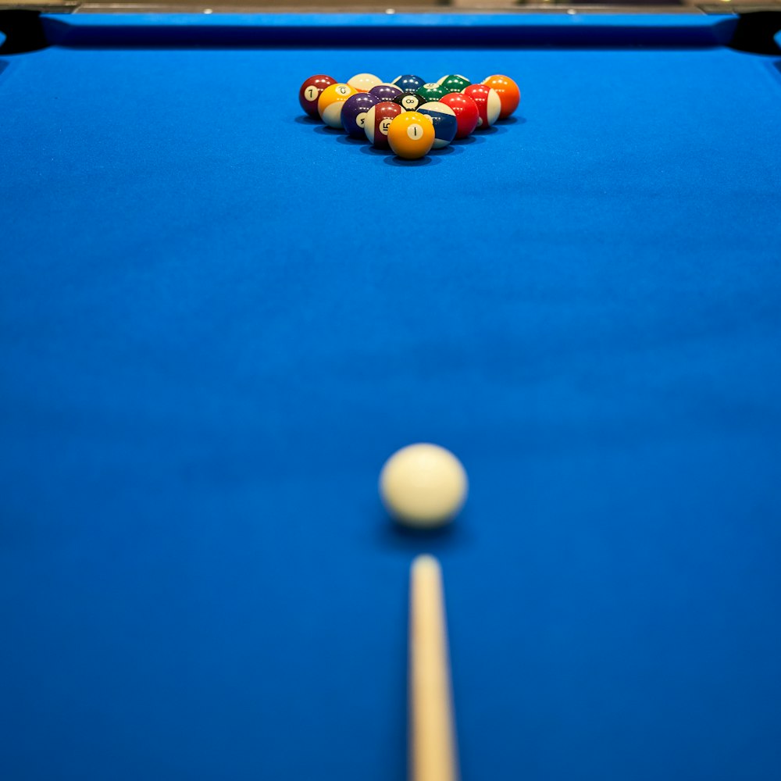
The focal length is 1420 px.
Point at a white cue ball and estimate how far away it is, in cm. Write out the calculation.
Position in the image: (423, 486)
Endpoints: (379, 480), (466, 491)
Apparent size = √((466 - 379)² + (491 - 480)²) = 88 px
Physical size ≈ 6.5 cm
Distance = focal length · physical size / apparent size = 1420 · 6.5 / 88 = 104.9 cm
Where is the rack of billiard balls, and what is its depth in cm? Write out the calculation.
Position in the image: (409, 108)
Endpoints: (301, 106), (515, 108)
Apparent size = √((515 - 301)² + (108 - 106)²) = 214 px
Physical size ≈ 25.2 cm
Distance = focal length · physical size / apparent size = 1420 · 25.2 / 214 = 167.2 cm
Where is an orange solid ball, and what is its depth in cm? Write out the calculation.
Position in the image: (411, 135)
Endpoints: (404, 158), (419, 112)
Apparent size = √((419 - 404)² + (158 - 112)²) = 48 px
Physical size ≈ 5.5 cm
Distance = focal length · physical size / apparent size = 1420 · 5.5 / 48 = 162.7 cm
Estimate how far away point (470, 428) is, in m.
1.148
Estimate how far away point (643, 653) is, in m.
0.992
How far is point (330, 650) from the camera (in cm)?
98.9
